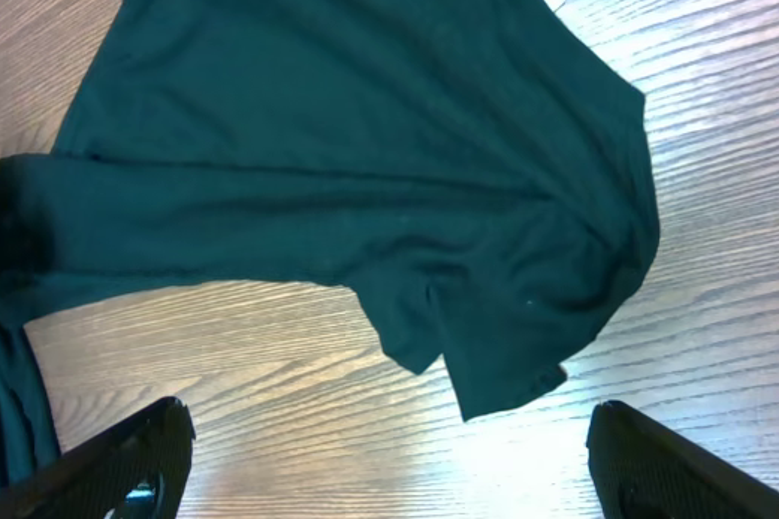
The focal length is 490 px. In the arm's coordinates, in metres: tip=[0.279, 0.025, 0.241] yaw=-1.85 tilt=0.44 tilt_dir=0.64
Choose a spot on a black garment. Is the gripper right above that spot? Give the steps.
Black garment: at (371, 136)
Where the gripper would land: (519, 244)
Error right in the image ≈ -0.109 m
Error up in the image ≈ 0.071 m
Image right, in the arm's axes = (cos(yaw), sin(yaw)) = (cos(-1.85), sin(-1.85)) = (-0.276, -0.961)
Image up, in the arm's axes = (-sin(yaw), cos(yaw)) = (0.961, -0.276)
Move = error right × image right + error up × image up = -0.109 × (-0.276, -0.961) + 0.071 × (0.961, -0.276) = (0.098, 0.085) m
Target = tip + move = (0.279, 0.025) + (0.098, 0.085) = (0.377, 0.110) m
Distance to move = √(0.098² + 0.085²) = 0.130 m
Lined up (within 0.02 m)? 0.130 ≥ 0.02, so no
